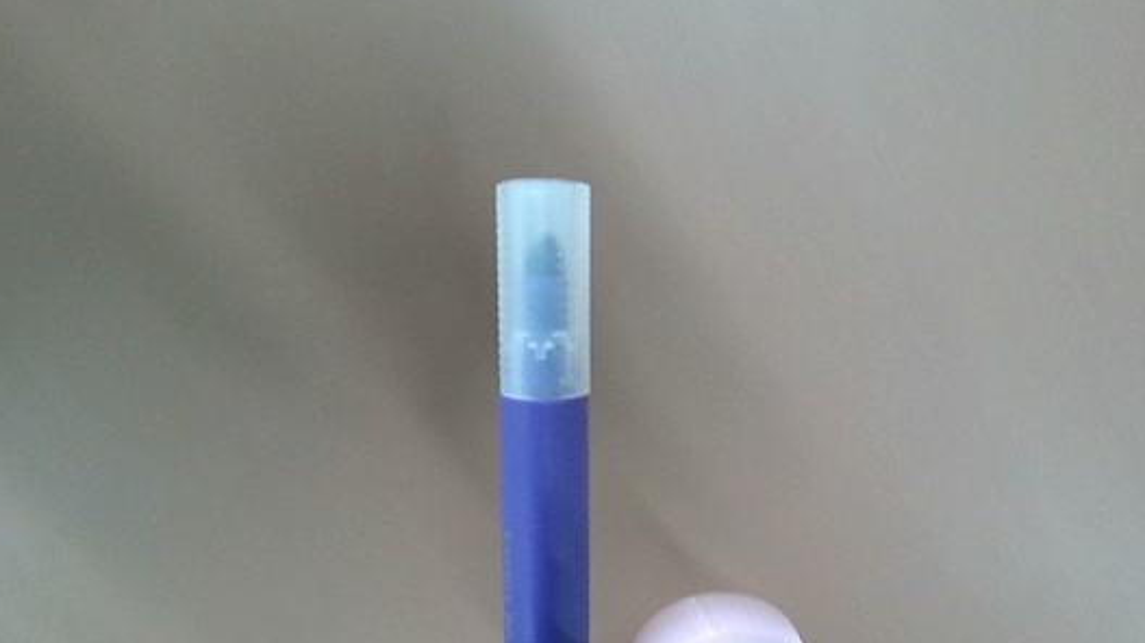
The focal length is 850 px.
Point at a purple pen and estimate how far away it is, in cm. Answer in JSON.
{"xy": [539, 211], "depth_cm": 13.3}
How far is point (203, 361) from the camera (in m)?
0.33
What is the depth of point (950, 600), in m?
0.38
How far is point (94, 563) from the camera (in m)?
0.37
